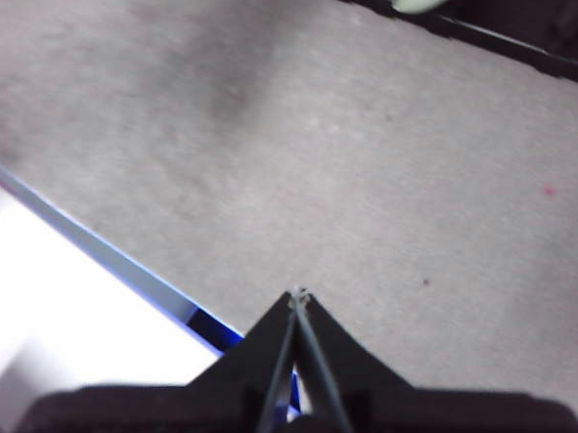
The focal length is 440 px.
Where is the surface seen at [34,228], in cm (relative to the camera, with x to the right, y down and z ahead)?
(-28.5, 1.3, 50.5)

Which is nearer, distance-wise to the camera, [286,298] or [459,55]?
[286,298]

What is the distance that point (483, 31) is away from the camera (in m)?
0.416

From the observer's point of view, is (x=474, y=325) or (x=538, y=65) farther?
(x=538, y=65)

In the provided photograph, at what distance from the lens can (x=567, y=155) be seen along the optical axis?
1.268 feet

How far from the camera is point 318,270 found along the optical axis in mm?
416

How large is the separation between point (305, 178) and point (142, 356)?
0.237 metres

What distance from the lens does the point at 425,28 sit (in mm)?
451

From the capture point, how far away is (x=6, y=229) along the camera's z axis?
514mm

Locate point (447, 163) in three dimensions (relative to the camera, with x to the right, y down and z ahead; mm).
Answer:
(149, -50, 411)

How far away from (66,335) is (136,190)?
16.5 centimetres

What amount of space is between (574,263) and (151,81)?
47.0cm

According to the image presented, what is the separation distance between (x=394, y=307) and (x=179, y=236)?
0.227 meters

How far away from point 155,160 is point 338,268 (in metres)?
0.236

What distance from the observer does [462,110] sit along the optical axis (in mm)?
420

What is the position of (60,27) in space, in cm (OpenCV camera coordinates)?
(-29.3, -24.2, 57.5)

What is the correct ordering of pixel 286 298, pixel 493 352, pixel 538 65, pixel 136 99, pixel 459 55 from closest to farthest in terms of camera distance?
pixel 286 298 < pixel 493 352 < pixel 538 65 < pixel 459 55 < pixel 136 99

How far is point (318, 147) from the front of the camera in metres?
0.448

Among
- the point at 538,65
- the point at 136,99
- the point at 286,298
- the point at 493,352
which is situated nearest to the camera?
the point at 286,298

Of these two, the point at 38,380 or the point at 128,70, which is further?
the point at 128,70

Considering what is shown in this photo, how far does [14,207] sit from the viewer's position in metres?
0.520

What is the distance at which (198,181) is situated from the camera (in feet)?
1.543

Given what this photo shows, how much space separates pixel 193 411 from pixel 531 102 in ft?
1.457
